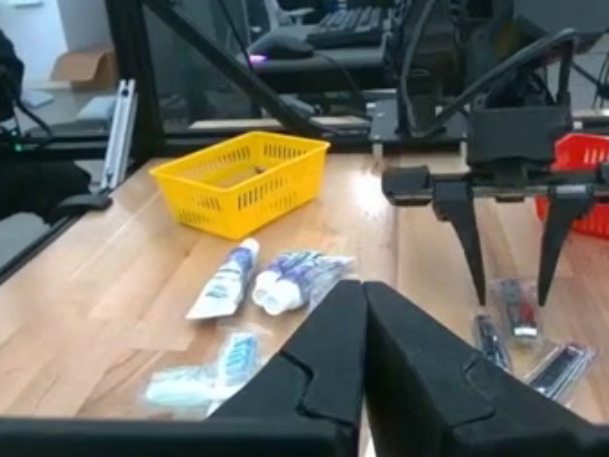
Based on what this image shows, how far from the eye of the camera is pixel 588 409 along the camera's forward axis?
0.318 m

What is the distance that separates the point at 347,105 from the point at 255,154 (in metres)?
0.392

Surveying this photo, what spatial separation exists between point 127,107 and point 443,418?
73.9cm

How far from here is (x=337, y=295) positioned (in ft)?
0.320

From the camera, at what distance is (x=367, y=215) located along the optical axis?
57.3 cm

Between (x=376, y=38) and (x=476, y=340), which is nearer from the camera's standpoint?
(x=476, y=340)

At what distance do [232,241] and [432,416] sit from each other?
19.05 inches

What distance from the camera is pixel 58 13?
521.3cm

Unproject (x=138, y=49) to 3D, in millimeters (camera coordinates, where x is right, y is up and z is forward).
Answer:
(-210, 227, 735)

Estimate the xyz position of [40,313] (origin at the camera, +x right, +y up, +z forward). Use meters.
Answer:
(-0.201, -0.064, 0.453)

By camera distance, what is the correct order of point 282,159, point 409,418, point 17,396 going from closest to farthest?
point 409,418, point 17,396, point 282,159

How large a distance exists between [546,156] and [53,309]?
0.374 m

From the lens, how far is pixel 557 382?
1.083 feet

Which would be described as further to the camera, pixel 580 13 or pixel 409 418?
pixel 580 13

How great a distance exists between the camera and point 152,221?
601 millimetres

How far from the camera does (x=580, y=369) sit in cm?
33.9

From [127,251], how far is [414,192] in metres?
0.273

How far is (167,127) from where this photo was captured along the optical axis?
82.2 cm

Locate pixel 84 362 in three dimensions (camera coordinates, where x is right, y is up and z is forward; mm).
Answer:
(-146, -88, 394)

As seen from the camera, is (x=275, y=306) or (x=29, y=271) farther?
(x=29, y=271)

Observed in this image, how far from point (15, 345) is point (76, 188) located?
1.347ft

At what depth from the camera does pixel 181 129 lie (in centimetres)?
84.4

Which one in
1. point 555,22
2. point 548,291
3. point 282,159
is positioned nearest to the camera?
point 555,22
